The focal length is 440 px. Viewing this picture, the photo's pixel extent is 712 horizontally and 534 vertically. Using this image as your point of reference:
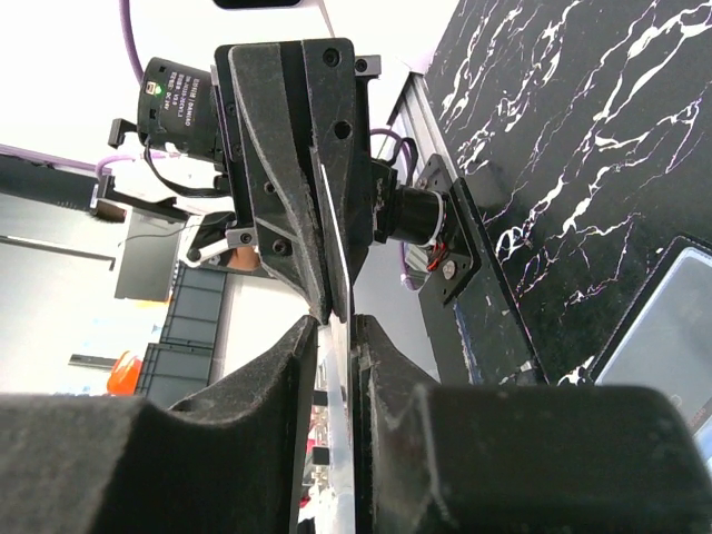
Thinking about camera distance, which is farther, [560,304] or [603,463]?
[560,304]

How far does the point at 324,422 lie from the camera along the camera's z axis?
2.672ft

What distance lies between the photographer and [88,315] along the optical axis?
8.310 feet

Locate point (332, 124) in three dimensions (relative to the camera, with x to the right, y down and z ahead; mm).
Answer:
(-10, -62, 185)

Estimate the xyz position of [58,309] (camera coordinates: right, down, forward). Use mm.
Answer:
(-1727, 224, 2507)

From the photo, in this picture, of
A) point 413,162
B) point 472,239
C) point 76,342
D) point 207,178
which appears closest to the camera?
point 207,178

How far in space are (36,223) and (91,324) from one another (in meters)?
0.75

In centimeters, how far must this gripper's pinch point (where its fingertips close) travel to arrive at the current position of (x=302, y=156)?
7.6

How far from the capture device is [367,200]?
0.22 m

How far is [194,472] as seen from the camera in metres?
0.04

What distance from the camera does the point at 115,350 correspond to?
97.94 inches

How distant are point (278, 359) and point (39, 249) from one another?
313.7 centimetres

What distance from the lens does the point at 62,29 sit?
65.7 centimetres

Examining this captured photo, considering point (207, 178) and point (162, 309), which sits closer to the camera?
point (207, 178)

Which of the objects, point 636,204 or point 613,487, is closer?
point 613,487

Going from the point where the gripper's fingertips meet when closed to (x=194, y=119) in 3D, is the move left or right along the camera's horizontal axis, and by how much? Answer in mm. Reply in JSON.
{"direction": "left", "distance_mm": 88}

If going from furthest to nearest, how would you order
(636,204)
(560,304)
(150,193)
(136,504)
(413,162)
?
(413,162)
(150,193)
(560,304)
(636,204)
(136,504)

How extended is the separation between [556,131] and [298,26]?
430mm

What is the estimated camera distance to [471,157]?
0.47m

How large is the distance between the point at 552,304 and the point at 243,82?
10.02 inches

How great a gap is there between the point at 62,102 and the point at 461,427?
0.94 meters

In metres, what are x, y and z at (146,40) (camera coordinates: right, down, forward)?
(-0.307, -0.337, 0.632)

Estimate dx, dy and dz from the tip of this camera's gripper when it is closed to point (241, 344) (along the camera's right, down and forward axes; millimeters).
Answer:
(-667, 413, 2422)

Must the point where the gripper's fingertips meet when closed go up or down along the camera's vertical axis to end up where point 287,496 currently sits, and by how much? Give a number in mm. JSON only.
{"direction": "down", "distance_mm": 21}

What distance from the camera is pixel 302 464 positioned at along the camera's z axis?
0.316 ft

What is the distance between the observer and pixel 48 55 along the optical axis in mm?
688

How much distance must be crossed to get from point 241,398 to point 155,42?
0.72 meters
